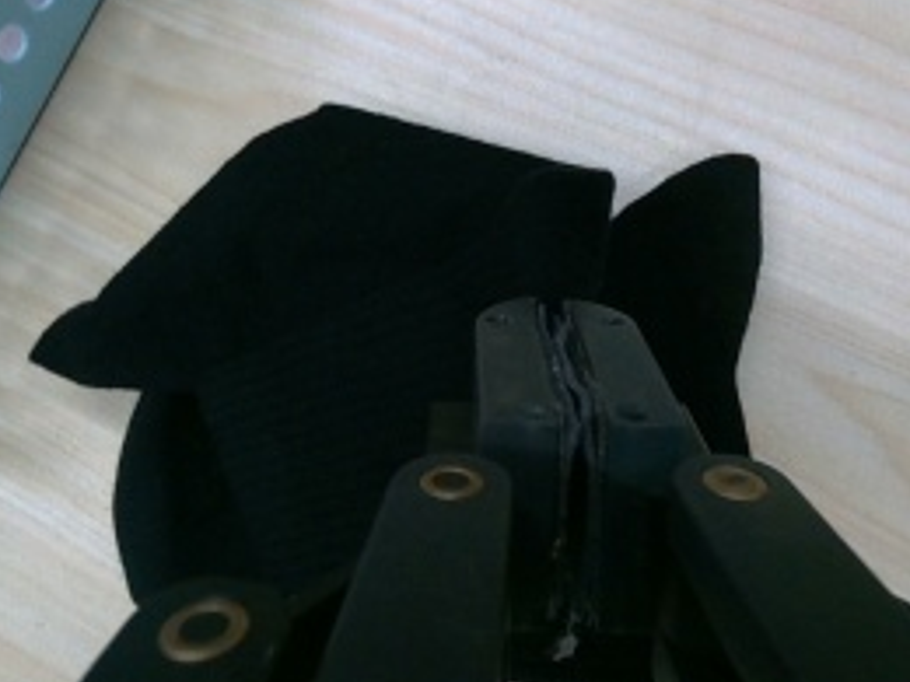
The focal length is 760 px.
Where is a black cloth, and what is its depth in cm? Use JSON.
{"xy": [285, 316], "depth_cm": 18.7}
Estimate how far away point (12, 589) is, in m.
0.194
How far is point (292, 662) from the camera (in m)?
0.057
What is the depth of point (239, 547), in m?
0.185
